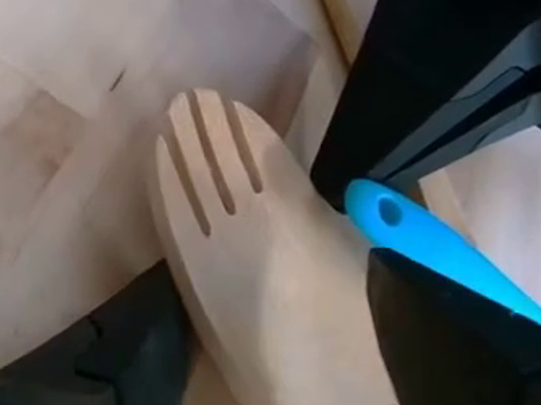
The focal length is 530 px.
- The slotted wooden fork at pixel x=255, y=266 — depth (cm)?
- The distance from the camera to the slotted wooden fork at pixel x=255, y=266 is 10.0 cm.
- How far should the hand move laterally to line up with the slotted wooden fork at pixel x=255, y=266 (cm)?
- With respect to the gripper tips, the lateral displacement of the slotted wooden fork at pixel x=255, y=266 is 0.8 cm left.
